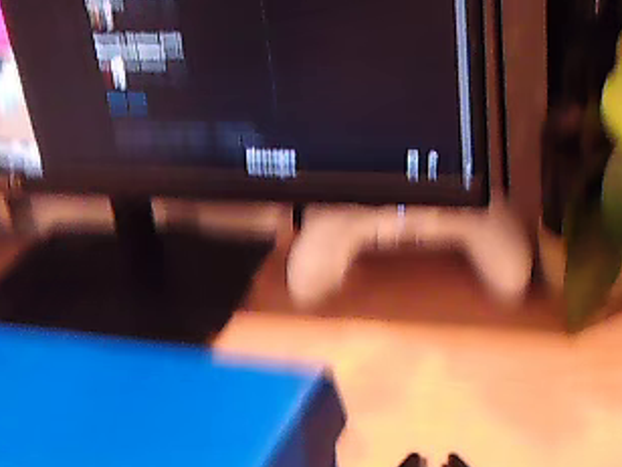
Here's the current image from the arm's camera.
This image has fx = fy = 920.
<question>Distance of point <465, 150> relative to the white game controller located at <322, 259>?</question>
<answer>185 millimetres</answer>
<question>i need the depth for the white game controller located at <322, 259></question>
<answer>597 millimetres</answer>
<question>What's farther from the viewpoint: point <481, 263> or point <198, 459>?</question>
<answer>point <481, 263></answer>
<question>Which one is less deep in the scene, point <233, 87> or point <85, 417>?</question>
<answer>point <85, 417></answer>
<question>What depth does the camera see point <511, 199> at?</question>
<answer>566 millimetres</answer>
